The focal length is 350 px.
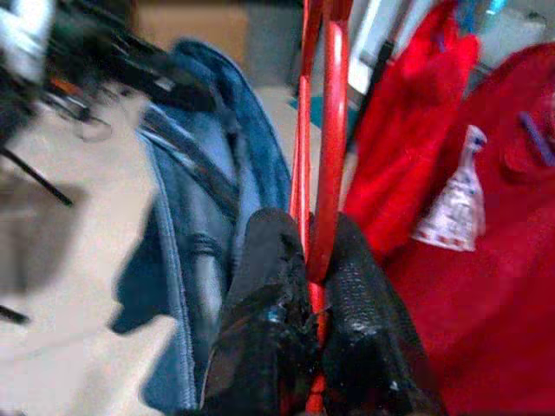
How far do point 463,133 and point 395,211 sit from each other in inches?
7.75

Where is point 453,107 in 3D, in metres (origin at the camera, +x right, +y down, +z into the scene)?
(0.223, -0.122, 0.445)

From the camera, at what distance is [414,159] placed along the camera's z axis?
47.8 centimetres

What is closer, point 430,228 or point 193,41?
point 193,41

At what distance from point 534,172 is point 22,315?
42.79 inches

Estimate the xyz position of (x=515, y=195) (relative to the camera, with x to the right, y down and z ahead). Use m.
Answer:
(0.289, -0.009, 0.424)

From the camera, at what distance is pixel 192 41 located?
24.4cm

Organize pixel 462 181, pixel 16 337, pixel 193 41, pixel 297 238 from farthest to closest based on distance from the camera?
1. pixel 16 337
2. pixel 462 181
3. pixel 193 41
4. pixel 297 238

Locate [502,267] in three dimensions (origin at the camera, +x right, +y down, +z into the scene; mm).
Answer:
(256, 73, 398)

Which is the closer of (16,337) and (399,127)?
(399,127)

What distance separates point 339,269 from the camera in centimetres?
6.6

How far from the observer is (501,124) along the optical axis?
1.621ft

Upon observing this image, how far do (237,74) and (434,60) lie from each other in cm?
33.4

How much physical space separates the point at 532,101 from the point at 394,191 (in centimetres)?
20.4

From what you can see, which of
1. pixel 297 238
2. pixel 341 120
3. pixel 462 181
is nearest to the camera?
pixel 341 120

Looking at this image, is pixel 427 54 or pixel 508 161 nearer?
pixel 508 161

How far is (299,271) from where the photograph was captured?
65 millimetres

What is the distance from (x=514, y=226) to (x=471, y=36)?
238 millimetres

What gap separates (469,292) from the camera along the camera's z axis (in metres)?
0.438

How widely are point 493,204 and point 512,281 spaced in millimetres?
113

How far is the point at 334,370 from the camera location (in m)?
0.061

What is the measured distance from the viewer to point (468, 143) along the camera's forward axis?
1.816 ft

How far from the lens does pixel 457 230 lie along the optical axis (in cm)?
52.6
